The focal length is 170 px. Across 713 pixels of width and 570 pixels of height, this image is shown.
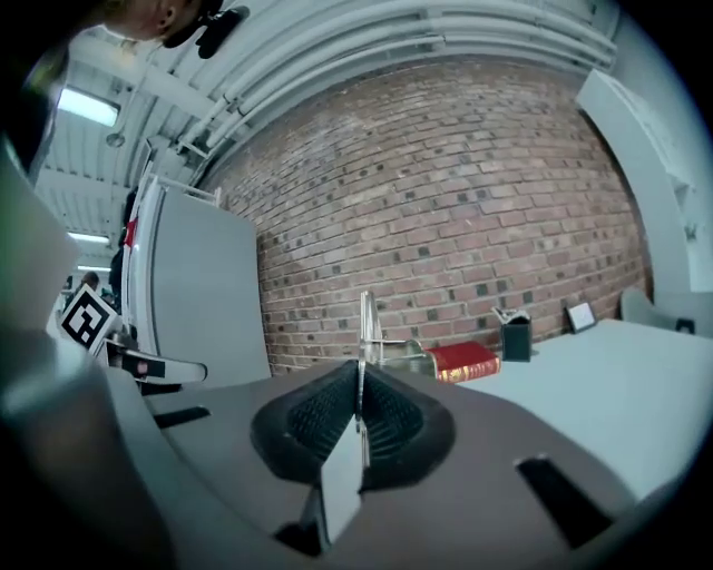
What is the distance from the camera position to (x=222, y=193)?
112.4 cm

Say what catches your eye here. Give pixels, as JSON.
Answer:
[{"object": "plate", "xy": [365, 328]}]

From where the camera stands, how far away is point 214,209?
56.3 centimetres

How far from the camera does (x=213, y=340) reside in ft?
1.656

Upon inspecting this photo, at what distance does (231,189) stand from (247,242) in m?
0.788

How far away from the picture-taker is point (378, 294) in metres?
0.635

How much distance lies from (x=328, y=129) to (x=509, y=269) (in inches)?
44.07

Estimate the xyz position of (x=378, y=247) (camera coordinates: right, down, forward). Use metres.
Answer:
(0.078, -0.133, 0.641)

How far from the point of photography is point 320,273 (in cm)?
72.9

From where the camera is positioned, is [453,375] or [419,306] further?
[419,306]

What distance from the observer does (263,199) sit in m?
0.897

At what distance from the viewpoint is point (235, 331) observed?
2.008 feet

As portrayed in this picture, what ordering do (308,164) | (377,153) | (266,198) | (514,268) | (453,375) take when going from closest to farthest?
(453,375), (514,268), (377,153), (308,164), (266,198)

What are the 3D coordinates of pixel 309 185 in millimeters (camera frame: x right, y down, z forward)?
(-251, -496, 774)

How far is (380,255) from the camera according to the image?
637 mm

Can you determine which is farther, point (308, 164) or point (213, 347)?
point (308, 164)

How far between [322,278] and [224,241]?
47.4cm

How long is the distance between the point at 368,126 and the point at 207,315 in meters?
1.117
